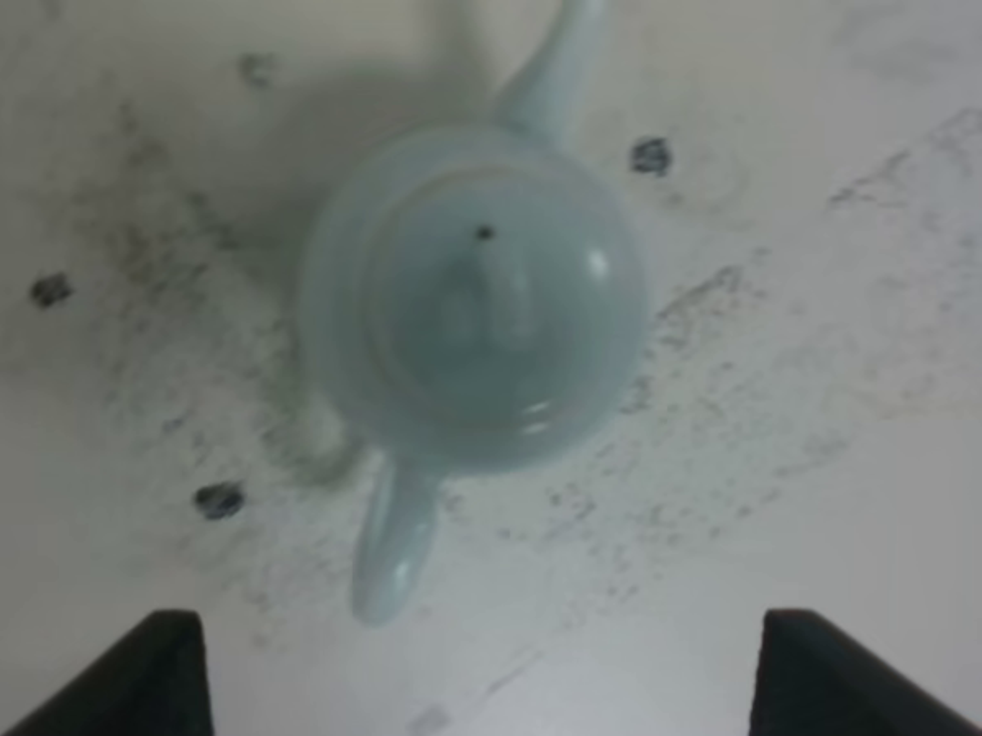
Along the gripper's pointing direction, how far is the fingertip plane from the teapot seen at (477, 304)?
71 mm

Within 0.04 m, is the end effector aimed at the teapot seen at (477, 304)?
Yes

